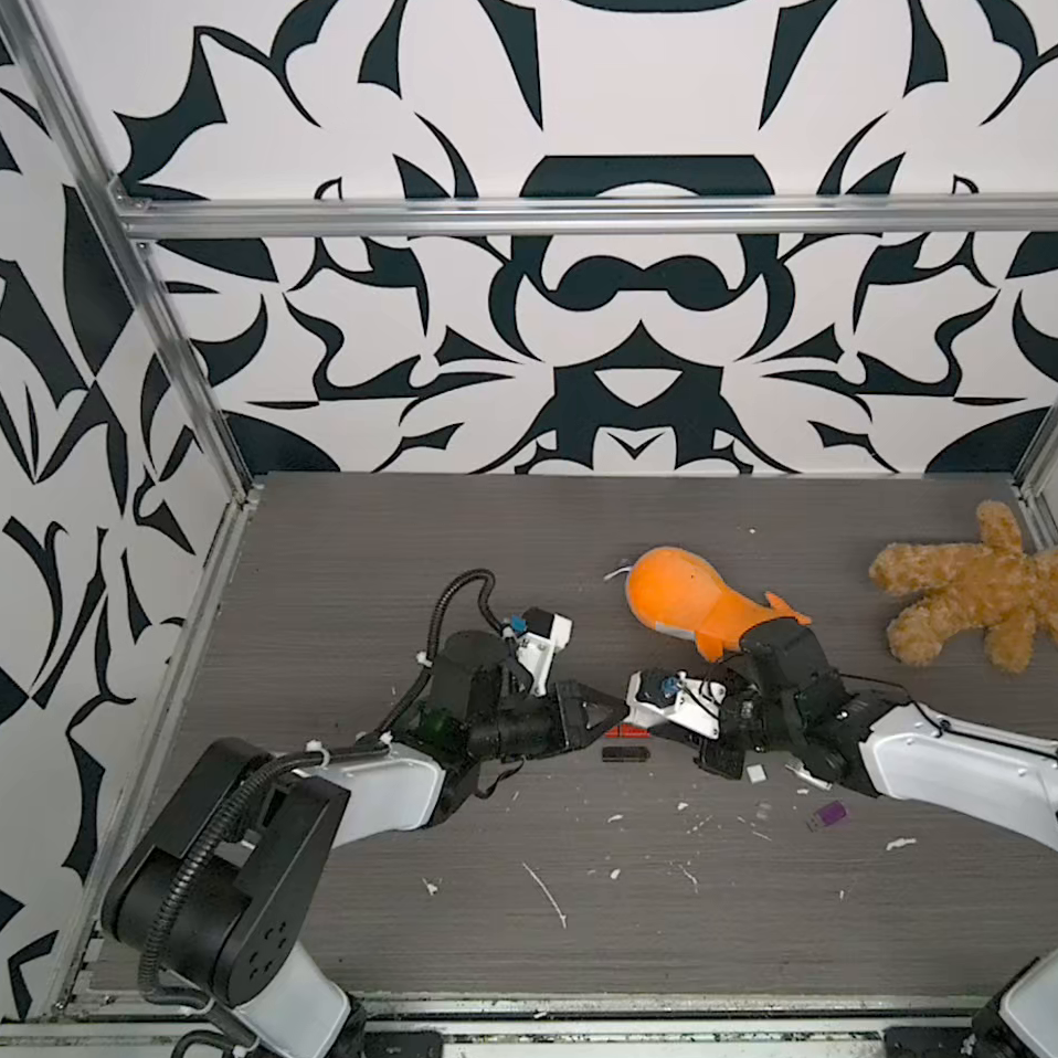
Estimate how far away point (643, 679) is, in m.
0.77
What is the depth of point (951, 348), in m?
1.10
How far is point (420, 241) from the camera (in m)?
0.98
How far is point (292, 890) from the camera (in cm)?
46.6
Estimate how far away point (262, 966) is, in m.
0.47
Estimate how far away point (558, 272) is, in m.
1.02
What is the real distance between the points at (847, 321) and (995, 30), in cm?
34.1
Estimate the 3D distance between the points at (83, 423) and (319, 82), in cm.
43.7
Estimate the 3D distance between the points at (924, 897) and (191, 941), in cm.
70.4
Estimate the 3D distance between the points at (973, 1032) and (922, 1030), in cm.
8.3
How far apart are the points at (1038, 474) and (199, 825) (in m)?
1.19
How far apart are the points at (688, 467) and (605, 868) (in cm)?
61.6
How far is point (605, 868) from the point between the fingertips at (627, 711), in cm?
16.6
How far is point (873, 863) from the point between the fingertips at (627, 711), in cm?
30.3
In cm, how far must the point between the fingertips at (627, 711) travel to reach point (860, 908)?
30.8
